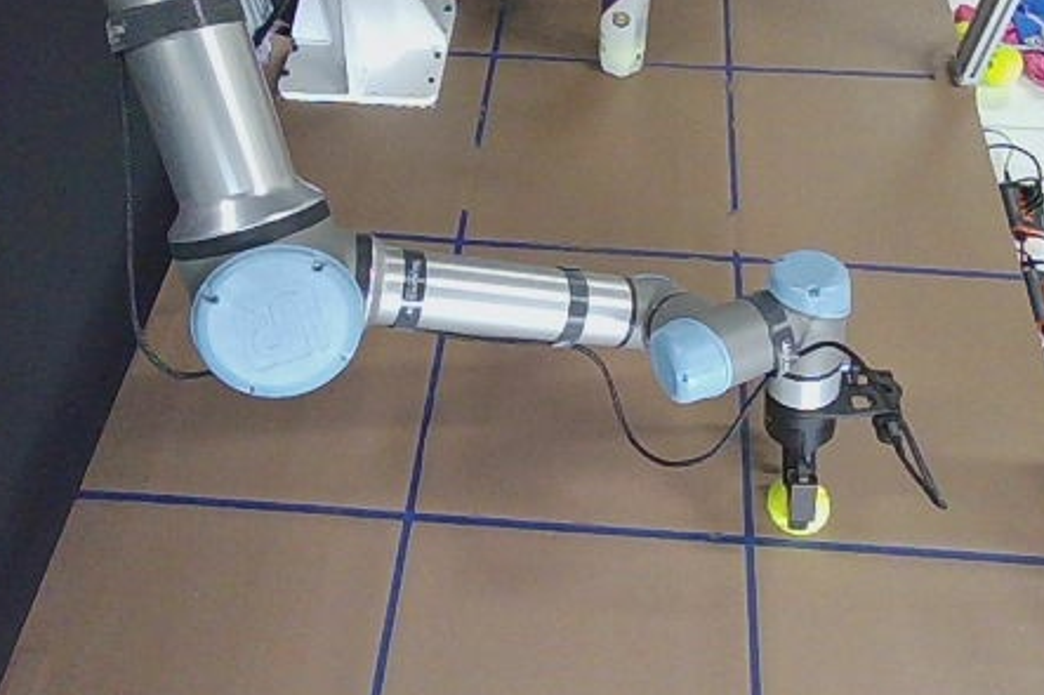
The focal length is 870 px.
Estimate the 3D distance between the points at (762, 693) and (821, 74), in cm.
97.1
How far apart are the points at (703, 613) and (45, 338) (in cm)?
87.3
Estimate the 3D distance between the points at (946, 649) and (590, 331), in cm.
52.4
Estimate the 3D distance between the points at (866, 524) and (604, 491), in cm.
30.9
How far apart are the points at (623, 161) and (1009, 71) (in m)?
0.753
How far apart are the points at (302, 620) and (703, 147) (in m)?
0.866
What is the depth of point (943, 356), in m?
1.152
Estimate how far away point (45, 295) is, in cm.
109.3
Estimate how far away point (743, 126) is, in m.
1.392
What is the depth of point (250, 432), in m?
1.087
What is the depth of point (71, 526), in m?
1.019
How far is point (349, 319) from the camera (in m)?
0.627
